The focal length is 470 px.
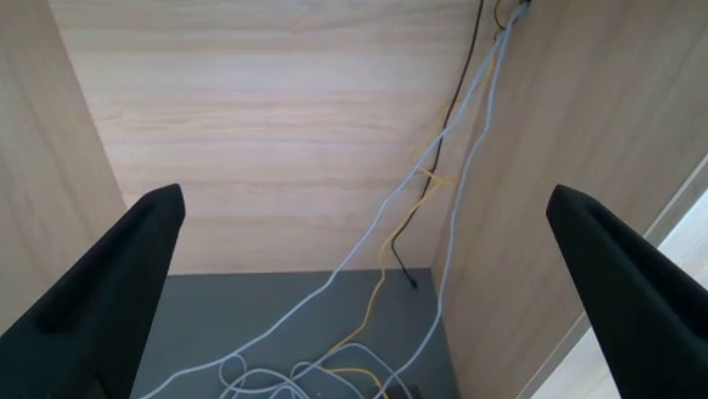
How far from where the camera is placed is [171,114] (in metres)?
0.911

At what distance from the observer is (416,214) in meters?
1.146

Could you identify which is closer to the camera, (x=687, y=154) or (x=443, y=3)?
(x=687, y=154)

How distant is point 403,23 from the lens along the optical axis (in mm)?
840

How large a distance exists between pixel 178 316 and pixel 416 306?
57.6 centimetres

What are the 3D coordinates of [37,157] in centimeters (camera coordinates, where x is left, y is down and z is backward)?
(47.1, -6.2, -72.0)

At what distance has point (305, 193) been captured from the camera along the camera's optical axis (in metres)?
1.080

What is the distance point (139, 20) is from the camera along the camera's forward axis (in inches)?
31.18

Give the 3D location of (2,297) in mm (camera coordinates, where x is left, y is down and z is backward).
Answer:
(471, 132, -638)

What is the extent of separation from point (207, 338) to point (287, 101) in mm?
584

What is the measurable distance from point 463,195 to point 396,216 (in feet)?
0.546

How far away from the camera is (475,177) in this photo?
3.272 feet

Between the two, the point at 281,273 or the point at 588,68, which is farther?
the point at 281,273

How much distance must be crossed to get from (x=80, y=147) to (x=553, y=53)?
77.8 cm

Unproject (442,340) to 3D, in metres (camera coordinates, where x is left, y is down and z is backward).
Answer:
(-0.206, 0.340, -1.162)

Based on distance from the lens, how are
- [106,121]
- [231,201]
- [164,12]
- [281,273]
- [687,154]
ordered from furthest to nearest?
[281,273]
[231,201]
[106,121]
[164,12]
[687,154]

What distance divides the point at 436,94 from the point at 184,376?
798mm

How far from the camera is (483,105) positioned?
94.3cm

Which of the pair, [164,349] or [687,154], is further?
[164,349]

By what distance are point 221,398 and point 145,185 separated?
484mm

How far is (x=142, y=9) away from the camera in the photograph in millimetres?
782

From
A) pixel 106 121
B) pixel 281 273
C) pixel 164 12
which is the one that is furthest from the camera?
pixel 281 273

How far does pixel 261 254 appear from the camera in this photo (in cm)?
120.5
